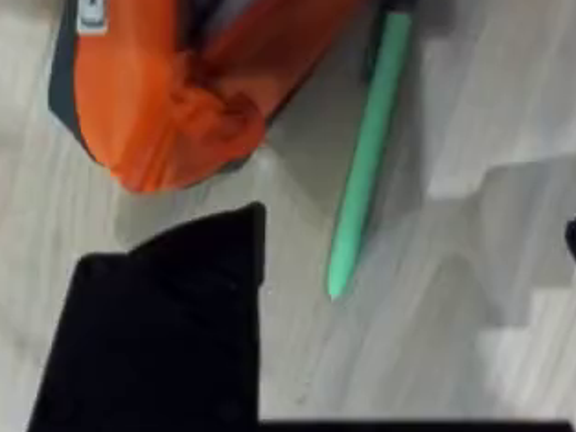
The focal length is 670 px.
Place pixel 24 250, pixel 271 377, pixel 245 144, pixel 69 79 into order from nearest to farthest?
pixel 245 144 < pixel 69 79 < pixel 24 250 < pixel 271 377

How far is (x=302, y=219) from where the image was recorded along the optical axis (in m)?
0.271

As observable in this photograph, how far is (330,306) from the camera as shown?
27.9 cm

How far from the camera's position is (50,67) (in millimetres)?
250

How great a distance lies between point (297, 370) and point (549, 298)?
0.111m

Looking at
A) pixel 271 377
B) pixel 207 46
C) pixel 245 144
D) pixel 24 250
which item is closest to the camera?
pixel 207 46

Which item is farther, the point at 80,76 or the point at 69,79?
the point at 69,79

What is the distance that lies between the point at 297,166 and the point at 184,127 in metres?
0.094

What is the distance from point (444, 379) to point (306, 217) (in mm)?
93

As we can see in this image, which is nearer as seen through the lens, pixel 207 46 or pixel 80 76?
pixel 207 46

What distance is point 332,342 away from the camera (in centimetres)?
28.2

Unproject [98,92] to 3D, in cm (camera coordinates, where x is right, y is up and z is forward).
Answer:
(-5.8, 3.8, 20.1)

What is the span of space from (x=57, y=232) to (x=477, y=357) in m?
0.182

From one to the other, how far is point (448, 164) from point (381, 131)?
32 mm

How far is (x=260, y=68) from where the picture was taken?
0.202 m

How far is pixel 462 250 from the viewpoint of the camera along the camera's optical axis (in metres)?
0.281

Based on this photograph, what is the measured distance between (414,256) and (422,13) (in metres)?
0.098

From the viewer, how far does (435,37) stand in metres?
0.264

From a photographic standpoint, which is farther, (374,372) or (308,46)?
(374,372)

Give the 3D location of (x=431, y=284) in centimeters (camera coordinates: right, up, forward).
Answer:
(6.0, -2.8, 28.2)

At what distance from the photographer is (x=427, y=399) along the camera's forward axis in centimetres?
29.2

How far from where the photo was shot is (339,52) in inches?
10.27

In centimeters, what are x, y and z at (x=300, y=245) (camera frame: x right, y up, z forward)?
(0.5, -1.2, 27.3)
